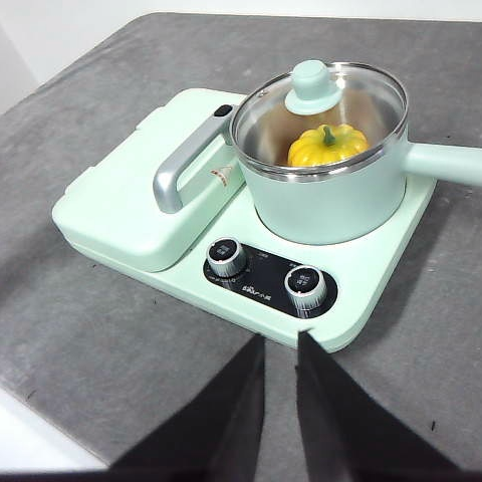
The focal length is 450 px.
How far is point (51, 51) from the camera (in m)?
1.35
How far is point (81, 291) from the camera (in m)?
0.52
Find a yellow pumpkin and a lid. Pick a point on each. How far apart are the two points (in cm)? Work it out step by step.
Yellow pumpkin: pixel (325, 145), depth ≈ 43.2 cm
Lid: pixel (362, 95), depth ≈ 42.5 cm
Gap across the image ≈ 5.5 cm
Depth gap = 43.2 - 42.5 = 0.7 cm
Distance = √(gap across the image² + depth gap²) = √(5.5² + 0.7²) = 5.5 cm
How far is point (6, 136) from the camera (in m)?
0.81
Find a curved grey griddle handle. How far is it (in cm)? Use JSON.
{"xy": [165, 181], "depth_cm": 42.8}
